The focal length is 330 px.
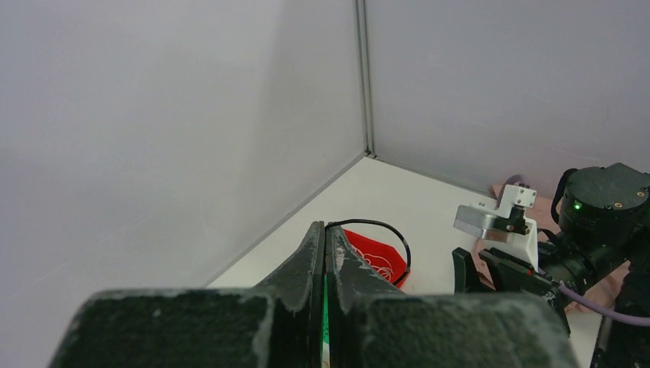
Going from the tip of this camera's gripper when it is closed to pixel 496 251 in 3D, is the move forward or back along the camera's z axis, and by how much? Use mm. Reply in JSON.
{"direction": "forward", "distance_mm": 176}

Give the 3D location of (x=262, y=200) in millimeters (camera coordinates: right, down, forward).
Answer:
(-178, 41, 873)

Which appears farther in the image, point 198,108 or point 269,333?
point 198,108

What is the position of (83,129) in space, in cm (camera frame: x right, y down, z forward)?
(-39.2, -8.8, 52.1)

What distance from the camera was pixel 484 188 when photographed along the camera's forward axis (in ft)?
3.191

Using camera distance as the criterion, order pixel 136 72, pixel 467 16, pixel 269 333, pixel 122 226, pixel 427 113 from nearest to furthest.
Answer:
pixel 269 333 < pixel 136 72 < pixel 122 226 < pixel 467 16 < pixel 427 113

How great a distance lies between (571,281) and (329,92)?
765 mm

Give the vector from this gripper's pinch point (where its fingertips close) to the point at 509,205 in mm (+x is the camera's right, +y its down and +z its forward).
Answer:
(157, -1, 135)

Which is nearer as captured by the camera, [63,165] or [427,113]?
[63,165]

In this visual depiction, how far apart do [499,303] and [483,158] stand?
0.992 m

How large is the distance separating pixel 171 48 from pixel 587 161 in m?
0.919

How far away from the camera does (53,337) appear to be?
579 millimetres

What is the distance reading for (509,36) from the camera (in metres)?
0.730

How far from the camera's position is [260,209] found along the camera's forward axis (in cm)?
87.7

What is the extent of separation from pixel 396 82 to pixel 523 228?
0.770 meters

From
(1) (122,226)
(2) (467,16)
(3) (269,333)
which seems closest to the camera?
(3) (269,333)

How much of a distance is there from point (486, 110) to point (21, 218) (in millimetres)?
973

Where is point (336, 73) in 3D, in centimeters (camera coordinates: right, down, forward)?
(1.9, -31.8, 94.3)

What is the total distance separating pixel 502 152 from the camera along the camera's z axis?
88.6 centimetres

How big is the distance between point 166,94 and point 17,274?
37.1 centimetres

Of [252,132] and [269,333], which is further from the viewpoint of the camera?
[252,132]

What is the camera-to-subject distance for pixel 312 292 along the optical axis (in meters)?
0.074

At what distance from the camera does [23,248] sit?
1.667ft

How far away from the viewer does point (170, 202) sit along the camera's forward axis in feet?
2.212

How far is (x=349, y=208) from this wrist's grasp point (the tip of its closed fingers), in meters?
0.786

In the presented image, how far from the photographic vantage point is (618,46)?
0.625m

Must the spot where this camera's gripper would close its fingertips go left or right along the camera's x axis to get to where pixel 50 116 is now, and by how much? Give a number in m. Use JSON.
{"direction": "left", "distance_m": 0.411}
